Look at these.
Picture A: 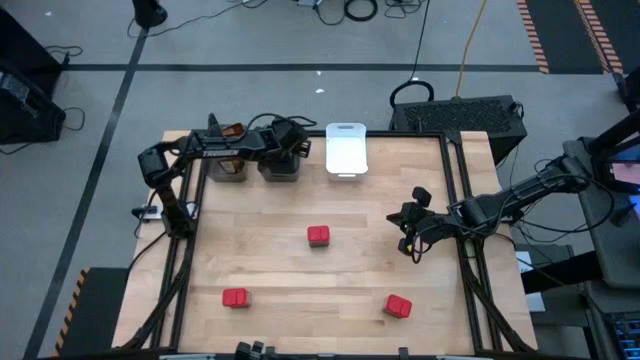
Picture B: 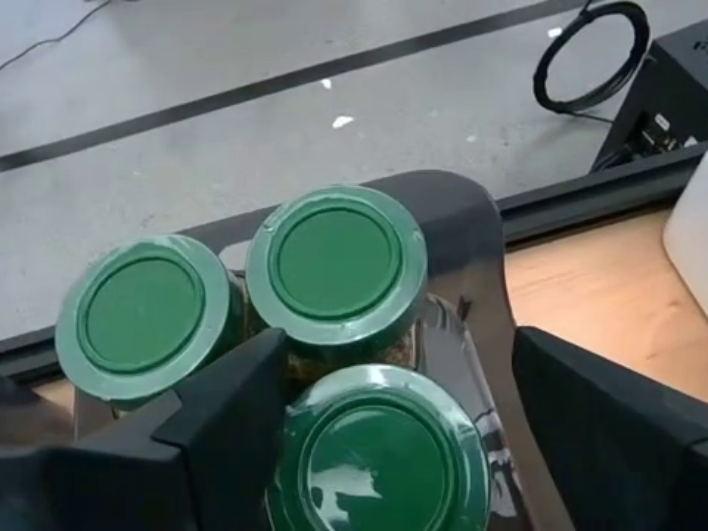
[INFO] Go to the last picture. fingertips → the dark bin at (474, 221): 6.1 cm
